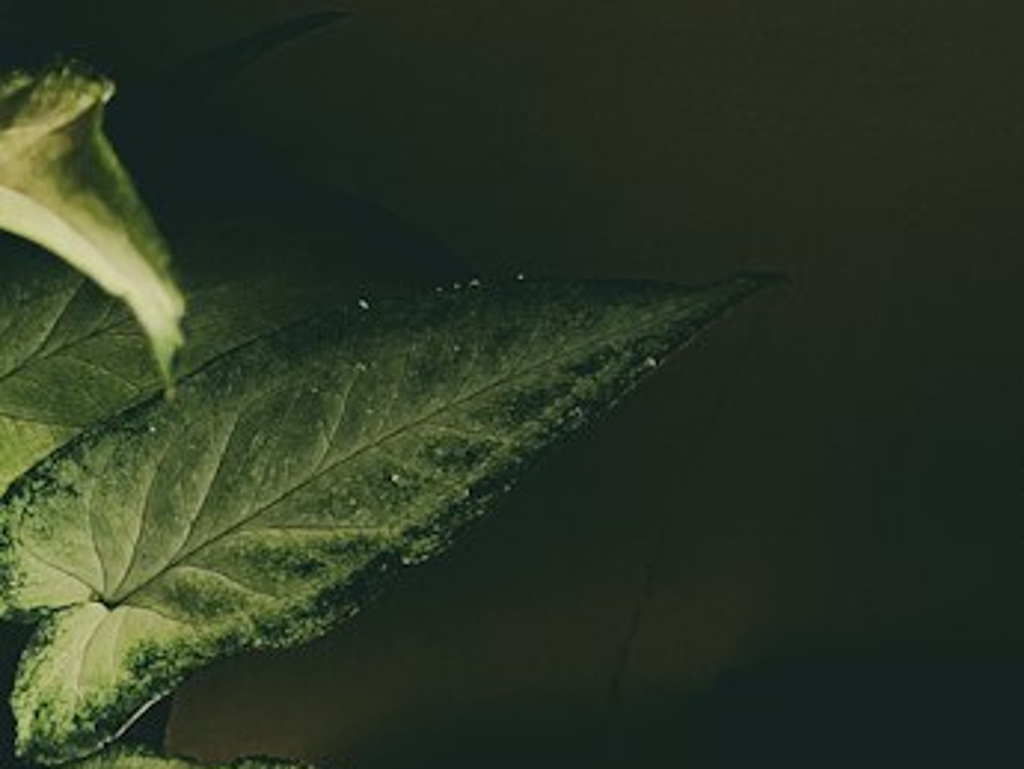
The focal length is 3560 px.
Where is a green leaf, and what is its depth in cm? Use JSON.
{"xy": [298, 482], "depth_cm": 27.5}
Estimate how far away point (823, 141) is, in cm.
35.7
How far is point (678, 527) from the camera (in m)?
0.364
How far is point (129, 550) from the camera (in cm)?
27.4
